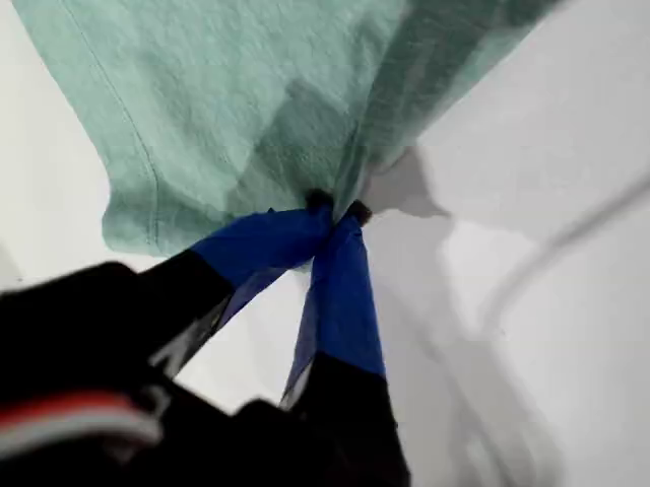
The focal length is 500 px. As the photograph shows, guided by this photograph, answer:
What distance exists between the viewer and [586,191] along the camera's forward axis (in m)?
0.132

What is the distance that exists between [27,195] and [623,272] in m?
0.245

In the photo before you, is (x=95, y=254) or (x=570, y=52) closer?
(x=570, y=52)

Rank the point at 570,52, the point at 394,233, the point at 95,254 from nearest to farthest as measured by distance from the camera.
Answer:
the point at 570,52 → the point at 394,233 → the point at 95,254

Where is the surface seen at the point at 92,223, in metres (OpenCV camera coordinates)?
(-0.104, -0.009, 0.228)

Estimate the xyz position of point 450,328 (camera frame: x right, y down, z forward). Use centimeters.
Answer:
(4.3, 2.9, 16.8)

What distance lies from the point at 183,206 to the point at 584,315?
0.137 metres

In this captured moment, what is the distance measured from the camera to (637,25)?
112mm

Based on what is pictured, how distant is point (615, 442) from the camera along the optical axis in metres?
0.160

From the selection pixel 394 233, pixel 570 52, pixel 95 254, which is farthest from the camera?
pixel 95 254

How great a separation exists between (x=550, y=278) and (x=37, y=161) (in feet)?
0.704

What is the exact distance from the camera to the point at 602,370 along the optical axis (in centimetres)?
15.2

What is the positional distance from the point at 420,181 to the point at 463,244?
0.077ft

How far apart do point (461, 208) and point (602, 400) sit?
0.247 ft

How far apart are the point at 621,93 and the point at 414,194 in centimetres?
5.8

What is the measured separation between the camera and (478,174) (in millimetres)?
141

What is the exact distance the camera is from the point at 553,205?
137mm

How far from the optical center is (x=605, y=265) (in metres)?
0.138

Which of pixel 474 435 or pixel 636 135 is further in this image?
pixel 474 435

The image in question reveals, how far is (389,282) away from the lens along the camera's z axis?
0.170 metres

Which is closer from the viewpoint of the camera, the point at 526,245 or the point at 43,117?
the point at 526,245

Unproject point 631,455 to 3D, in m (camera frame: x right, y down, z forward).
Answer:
(0.099, 0.068, 0.160)

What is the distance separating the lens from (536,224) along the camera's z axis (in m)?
0.141
